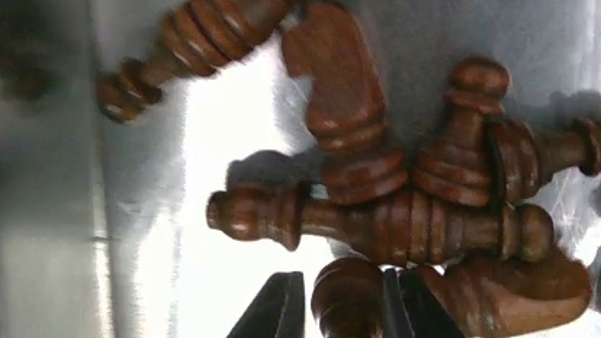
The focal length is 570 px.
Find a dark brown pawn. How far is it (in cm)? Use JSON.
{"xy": [450, 167], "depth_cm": 10.5}
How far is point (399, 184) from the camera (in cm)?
10.8
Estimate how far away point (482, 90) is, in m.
0.106
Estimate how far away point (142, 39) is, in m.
0.120
